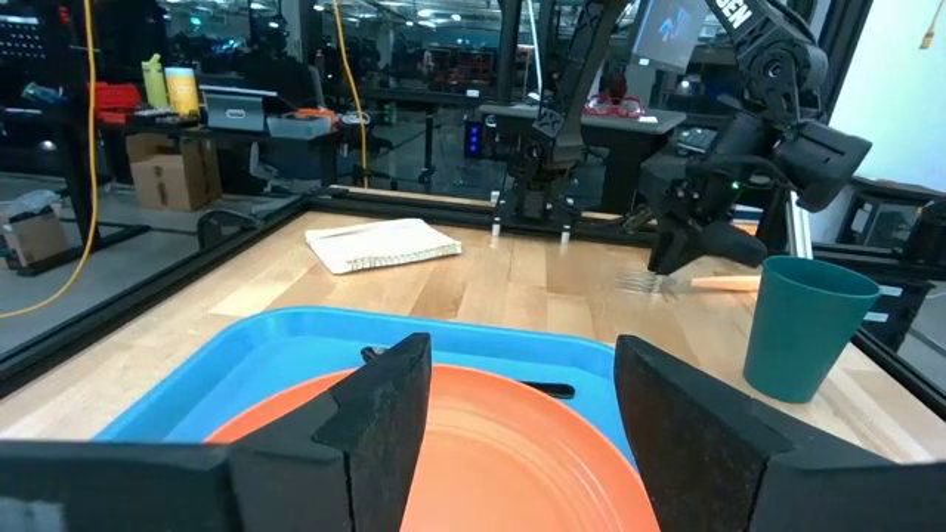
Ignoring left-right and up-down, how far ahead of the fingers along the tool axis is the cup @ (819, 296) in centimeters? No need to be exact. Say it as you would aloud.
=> twenty-four centimetres
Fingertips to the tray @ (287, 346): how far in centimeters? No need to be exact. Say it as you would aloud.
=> thirty-six centimetres
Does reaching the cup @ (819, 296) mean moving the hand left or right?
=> right
